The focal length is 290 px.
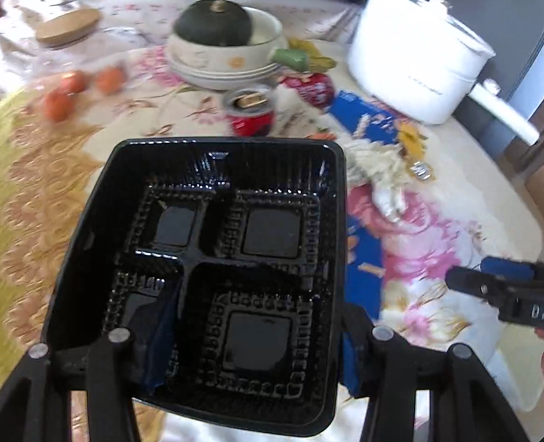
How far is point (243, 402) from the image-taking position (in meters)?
0.10

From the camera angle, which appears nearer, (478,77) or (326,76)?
(326,76)

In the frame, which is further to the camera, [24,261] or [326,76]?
[326,76]

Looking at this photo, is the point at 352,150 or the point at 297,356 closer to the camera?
the point at 297,356

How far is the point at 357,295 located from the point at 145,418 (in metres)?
0.19

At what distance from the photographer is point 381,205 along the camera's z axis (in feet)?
0.89

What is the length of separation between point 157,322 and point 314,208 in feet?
0.31

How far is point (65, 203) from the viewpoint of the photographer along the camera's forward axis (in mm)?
224

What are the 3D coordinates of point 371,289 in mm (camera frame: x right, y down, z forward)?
(83, 57, 224)

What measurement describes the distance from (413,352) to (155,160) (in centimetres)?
15.3

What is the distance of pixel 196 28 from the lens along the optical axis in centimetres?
27.6

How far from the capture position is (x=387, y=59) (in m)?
0.35

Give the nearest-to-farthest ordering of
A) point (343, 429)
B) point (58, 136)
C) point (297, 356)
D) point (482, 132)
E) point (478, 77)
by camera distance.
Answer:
point (297, 356)
point (343, 429)
point (58, 136)
point (478, 77)
point (482, 132)

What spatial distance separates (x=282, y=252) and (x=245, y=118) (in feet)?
0.43

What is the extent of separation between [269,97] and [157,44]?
11.57 inches

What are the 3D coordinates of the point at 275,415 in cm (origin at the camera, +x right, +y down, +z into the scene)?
(0.3, 7.0, 8.5)

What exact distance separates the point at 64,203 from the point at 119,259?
15.4 cm

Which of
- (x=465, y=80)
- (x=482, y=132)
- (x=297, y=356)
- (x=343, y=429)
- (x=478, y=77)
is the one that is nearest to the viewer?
(x=297, y=356)

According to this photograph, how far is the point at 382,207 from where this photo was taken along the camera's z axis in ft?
0.89

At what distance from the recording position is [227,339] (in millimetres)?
114

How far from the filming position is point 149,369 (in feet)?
0.22

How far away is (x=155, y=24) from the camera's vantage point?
34.8 cm

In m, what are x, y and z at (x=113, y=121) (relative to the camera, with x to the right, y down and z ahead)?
(-0.187, -0.118, 0.287)
